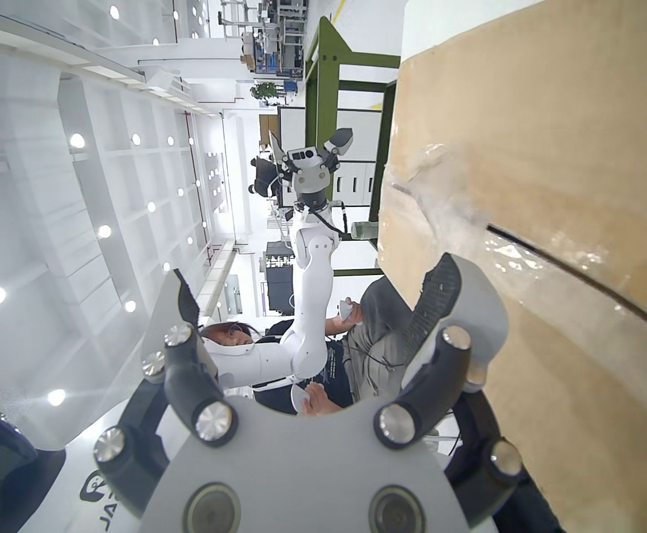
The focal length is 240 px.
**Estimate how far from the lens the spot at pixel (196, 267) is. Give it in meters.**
6.48

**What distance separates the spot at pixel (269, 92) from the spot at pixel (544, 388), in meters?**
6.19

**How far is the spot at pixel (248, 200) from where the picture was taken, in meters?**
6.32

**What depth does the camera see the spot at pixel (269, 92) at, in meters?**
5.02

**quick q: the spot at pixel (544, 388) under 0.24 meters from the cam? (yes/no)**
Yes

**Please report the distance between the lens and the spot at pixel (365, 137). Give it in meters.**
1.65

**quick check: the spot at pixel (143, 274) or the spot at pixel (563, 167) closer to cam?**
spot at pixel (563, 167)

